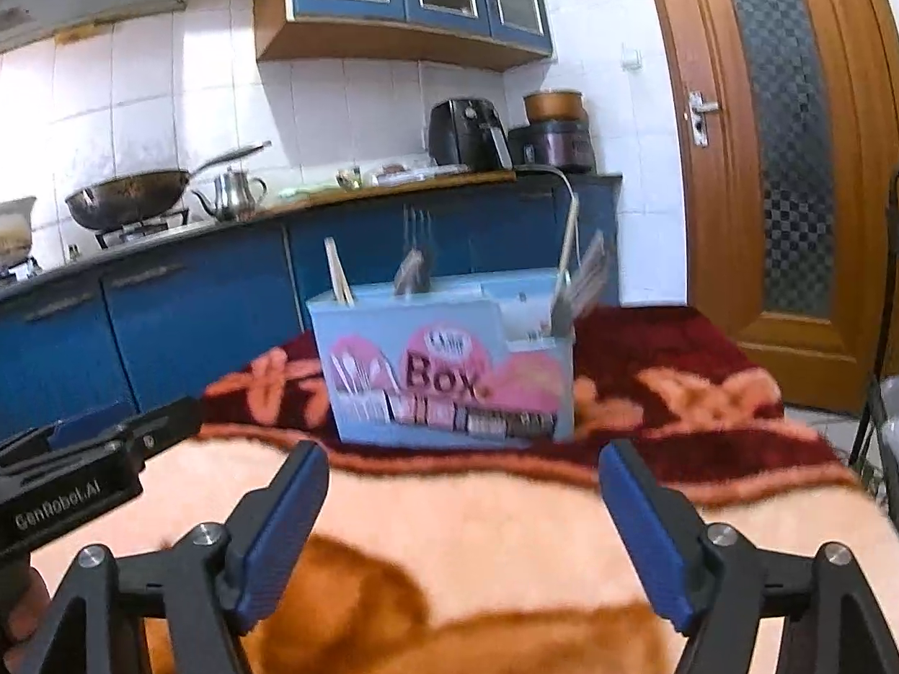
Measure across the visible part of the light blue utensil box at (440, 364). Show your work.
Actual size ≈ 18.4 cm
Edge pixels: (323, 373), (572, 354)
Apparent size = √((572 - 323)² + (373 - 354)²) = 250 px
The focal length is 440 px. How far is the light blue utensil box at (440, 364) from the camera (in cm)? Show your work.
Depth = focal length × actual size / apparent size = 440 × 18.4 / 250 = 32.4 cm
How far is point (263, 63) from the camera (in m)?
1.120
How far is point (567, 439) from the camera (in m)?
0.302
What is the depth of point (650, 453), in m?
0.264
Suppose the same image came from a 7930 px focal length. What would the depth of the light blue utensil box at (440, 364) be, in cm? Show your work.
Depth = focal length × actual size / apparent size = 7930 × 18.4 / 250 = 583.6 cm
